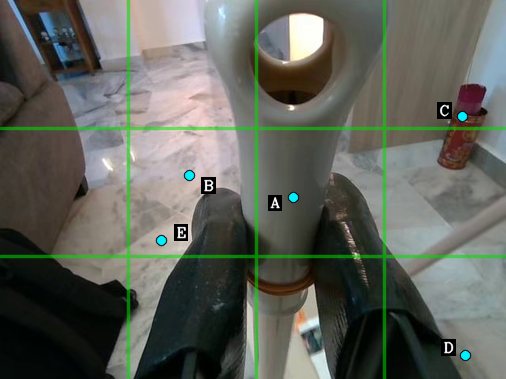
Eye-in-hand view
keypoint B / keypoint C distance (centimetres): 104.0
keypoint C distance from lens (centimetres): 110.1
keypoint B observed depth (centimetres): 134.9
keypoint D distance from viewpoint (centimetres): 75.2
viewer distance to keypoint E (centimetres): 107.6
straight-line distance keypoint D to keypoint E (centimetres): 89.5
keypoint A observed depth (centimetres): 7.1
